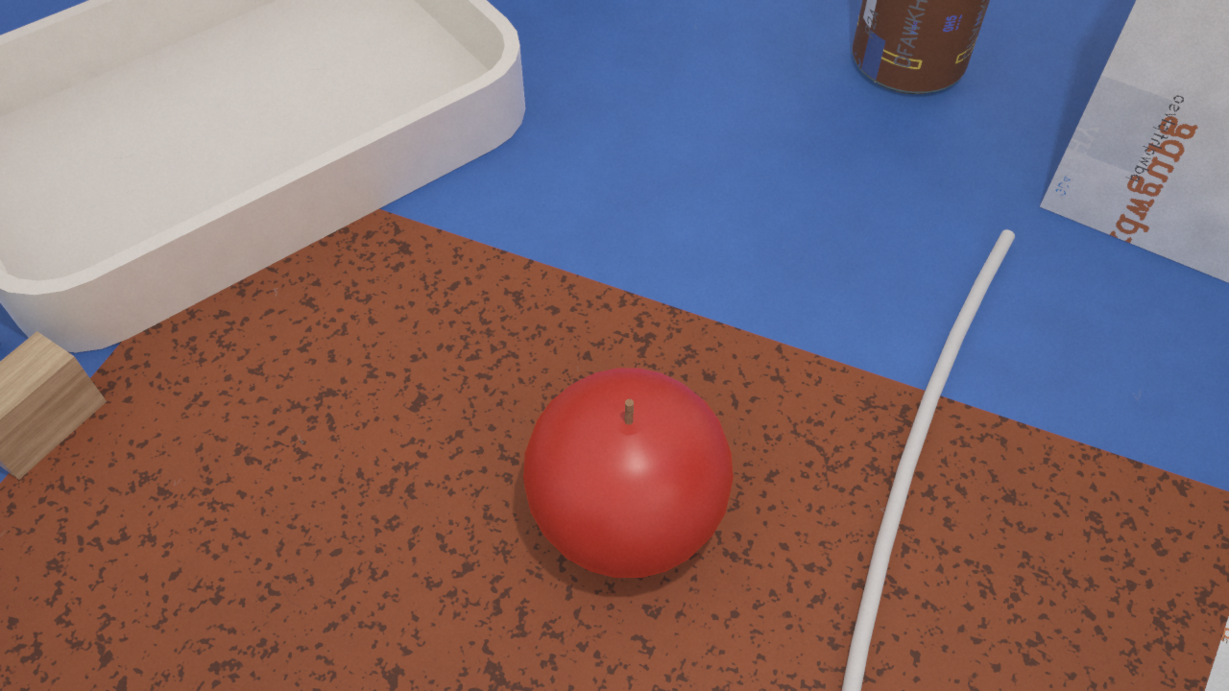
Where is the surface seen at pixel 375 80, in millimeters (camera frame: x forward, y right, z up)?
(487, -109, 121)

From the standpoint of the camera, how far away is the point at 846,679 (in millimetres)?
326

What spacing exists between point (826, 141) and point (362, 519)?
0.256m

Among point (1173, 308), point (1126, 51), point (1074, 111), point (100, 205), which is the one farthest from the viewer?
point (1074, 111)

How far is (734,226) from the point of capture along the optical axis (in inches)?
17.35

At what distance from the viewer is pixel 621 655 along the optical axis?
33.5 centimetres

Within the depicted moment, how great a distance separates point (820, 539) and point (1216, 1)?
21.9 cm

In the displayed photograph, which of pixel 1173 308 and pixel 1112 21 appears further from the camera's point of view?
pixel 1112 21

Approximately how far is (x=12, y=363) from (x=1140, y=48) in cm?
40.5

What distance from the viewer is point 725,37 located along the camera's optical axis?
0.511 metres

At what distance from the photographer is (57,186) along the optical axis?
448 mm

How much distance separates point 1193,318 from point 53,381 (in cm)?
41.8

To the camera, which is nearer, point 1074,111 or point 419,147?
point 419,147

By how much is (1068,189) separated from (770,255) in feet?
0.404

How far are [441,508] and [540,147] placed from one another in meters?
0.178

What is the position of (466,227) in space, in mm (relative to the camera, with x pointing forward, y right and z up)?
(440, -61, 48)

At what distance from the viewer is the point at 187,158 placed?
18.03 inches

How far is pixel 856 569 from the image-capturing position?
35.1 cm

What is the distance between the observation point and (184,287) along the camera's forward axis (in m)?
0.407

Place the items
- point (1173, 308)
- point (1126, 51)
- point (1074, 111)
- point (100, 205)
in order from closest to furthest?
point (1126, 51), point (1173, 308), point (100, 205), point (1074, 111)

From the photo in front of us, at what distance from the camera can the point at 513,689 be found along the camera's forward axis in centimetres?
32.8

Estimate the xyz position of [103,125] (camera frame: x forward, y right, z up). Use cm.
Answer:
(47.0, -22.5, 9.7)
